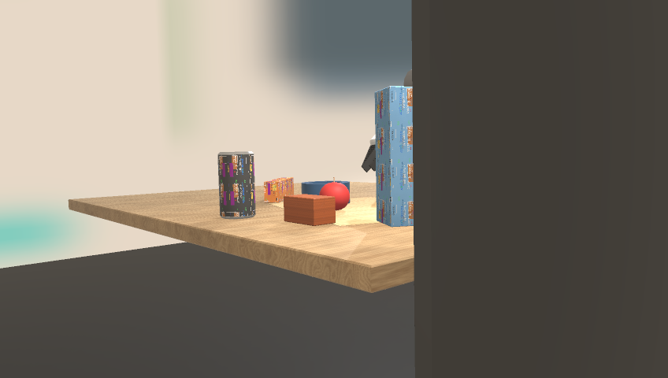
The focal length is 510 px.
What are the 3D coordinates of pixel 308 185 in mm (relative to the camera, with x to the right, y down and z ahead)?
(-57, -8, 1120)

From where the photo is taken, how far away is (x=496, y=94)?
0.509 metres

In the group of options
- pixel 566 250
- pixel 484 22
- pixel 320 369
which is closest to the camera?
pixel 484 22

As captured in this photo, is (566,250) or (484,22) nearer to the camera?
(484,22)

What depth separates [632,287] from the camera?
30.79 inches

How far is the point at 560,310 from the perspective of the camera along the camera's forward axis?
2.044 ft

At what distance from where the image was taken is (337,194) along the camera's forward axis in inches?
38.71

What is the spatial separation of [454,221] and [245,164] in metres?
0.526

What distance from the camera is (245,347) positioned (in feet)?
8.341

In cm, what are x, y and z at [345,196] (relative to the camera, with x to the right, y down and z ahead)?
(2.2, 1.5, 99.1)

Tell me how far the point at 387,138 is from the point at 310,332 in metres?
2.140

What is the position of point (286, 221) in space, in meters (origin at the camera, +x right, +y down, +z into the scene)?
(-0.081, 0.056, 0.864)

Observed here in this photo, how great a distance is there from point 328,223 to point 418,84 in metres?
0.414

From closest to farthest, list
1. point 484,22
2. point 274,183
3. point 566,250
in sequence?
point 484,22 → point 566,250 → point 274,183

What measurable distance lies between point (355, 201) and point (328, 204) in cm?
37.5

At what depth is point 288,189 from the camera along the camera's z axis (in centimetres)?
132.0

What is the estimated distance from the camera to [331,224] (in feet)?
2.697

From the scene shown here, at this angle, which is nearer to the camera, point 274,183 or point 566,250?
point 566,250

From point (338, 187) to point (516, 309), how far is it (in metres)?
0.495

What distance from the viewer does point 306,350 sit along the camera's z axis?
2.486m

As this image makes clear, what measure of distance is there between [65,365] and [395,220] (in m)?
2.236

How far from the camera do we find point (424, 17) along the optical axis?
439 mm
